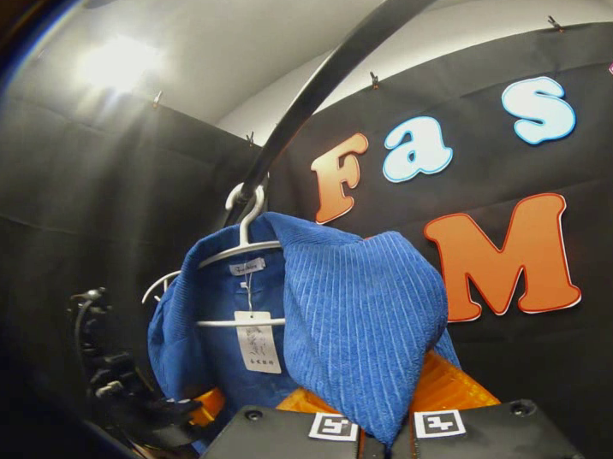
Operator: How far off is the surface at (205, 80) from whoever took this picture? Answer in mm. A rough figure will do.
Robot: 2044
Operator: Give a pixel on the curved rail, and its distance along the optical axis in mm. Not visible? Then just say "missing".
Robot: (379, 26), 103 mm
